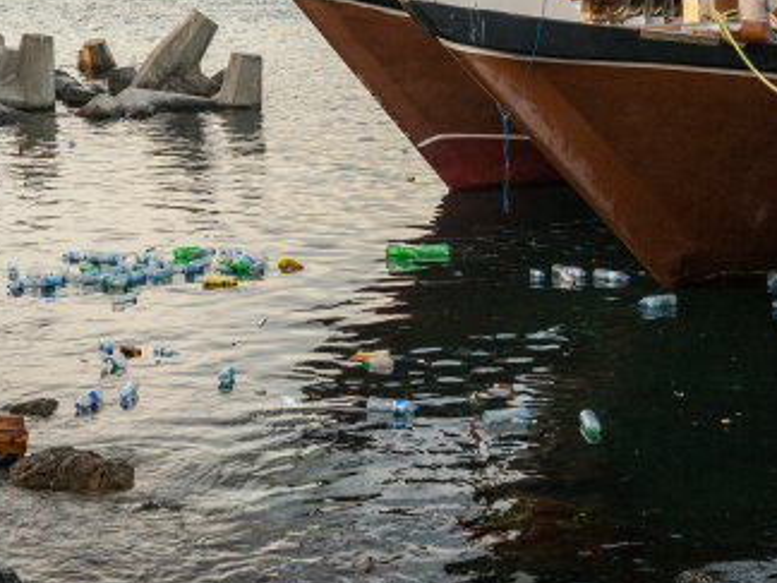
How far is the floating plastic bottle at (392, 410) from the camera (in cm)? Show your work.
Endpoints: (366, 409), (418, 412)
Actual size ≈ 32.2 cm
Size in pixels = sqrt((418 - 366)^2 + (412 - 409)^2) = 52 px
Focal length ≈ 1380 px
Depth = focal length * actual size / size in pixels = 1380 * 32.2 / 52 = 854.5 cm
